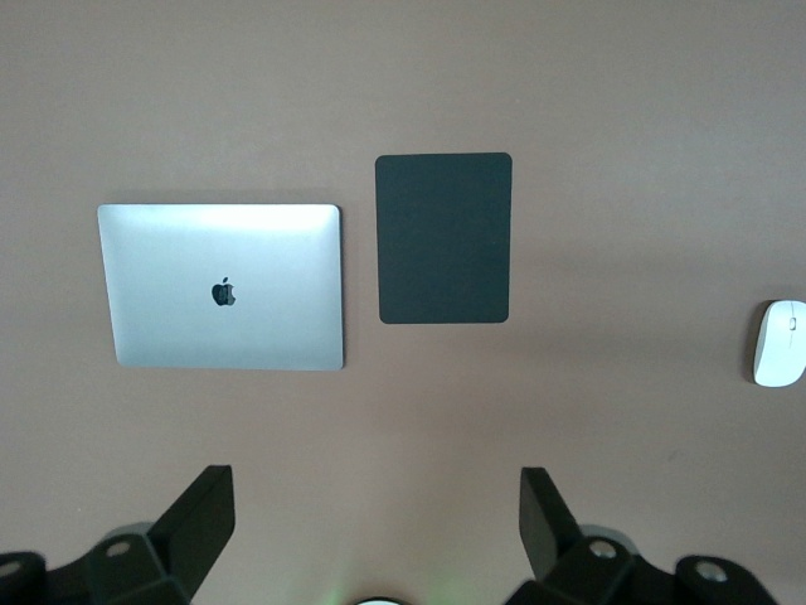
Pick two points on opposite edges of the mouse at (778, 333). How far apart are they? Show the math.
True size ≈ 11.3 cm
Endpoints: (778, 300), (778, 387)
Size in pixels = 387 - 300 = 87 px
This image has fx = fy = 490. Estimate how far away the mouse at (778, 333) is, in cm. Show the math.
Distance = focal length · true size / size in pixels = 490 · 11.3 / 87 = 63.6 cm
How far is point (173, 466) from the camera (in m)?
0.682
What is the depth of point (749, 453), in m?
0.653
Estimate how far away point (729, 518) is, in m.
0.674
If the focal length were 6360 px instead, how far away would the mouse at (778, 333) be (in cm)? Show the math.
Distance = focal length · true size / size in pixels = 6360 · 11.3 / 87 = 826.1 cm
